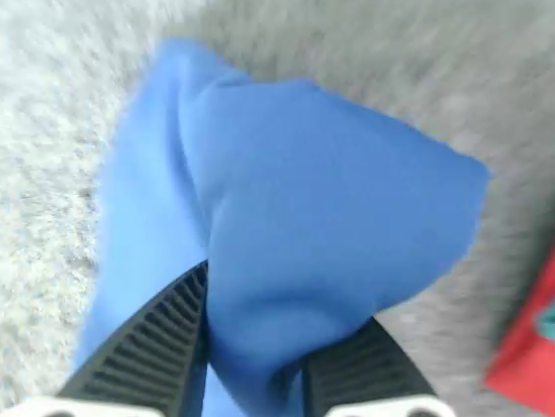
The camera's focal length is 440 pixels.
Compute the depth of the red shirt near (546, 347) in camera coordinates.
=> roughly 17.1 cm
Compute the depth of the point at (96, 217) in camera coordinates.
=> roughly 21.2 cm
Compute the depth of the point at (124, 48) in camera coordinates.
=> roughly 18.6 cm
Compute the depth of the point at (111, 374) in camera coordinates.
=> roughly 8.6 cm
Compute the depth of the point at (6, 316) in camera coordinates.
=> roughly 23.3 cm
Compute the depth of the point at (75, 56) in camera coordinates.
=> roughly 19.0 cm
